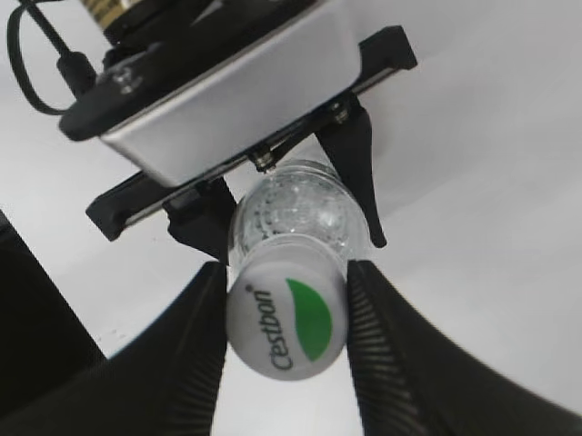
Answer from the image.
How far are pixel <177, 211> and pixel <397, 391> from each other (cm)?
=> 14 centimeters
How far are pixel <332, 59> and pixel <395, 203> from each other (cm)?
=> 18 centimeters
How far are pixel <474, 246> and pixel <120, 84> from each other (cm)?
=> 24 centimeters
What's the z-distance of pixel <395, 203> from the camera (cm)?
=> 28 centimeters
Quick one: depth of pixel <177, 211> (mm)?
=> 193 millimeters
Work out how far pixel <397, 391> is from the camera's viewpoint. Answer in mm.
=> 75 millimeters
